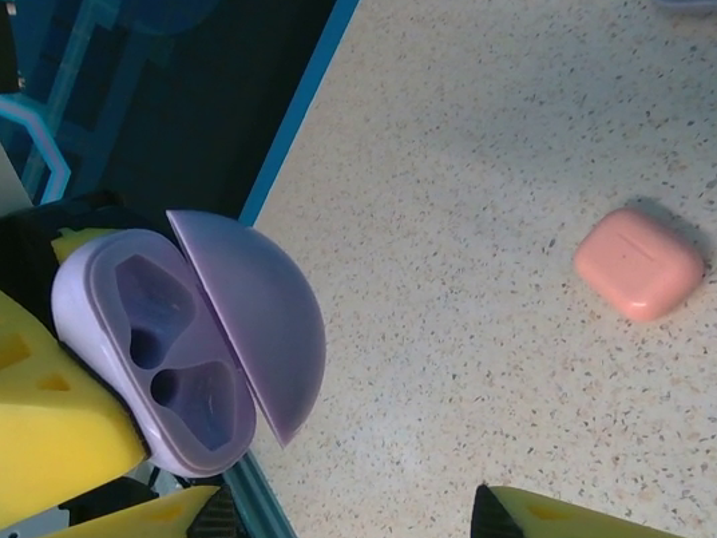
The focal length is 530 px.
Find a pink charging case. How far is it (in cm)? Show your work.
Location: (638, 262)
Edge pixels: (597, 224), (683, 300)
Span in pixels = √((683 − 597)² + (300 − 224)²) = 115 px
Actual span ≈ 5.8 cm
Depth = focal length × actual span ÷ span in pixels = 530 × 5.8 ÷ 115 = 26.7 cm
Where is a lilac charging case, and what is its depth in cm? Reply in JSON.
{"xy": [169, 366], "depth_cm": 9.2}
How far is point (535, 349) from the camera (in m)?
0.310
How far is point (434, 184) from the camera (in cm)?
41.5
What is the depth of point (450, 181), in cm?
40.1
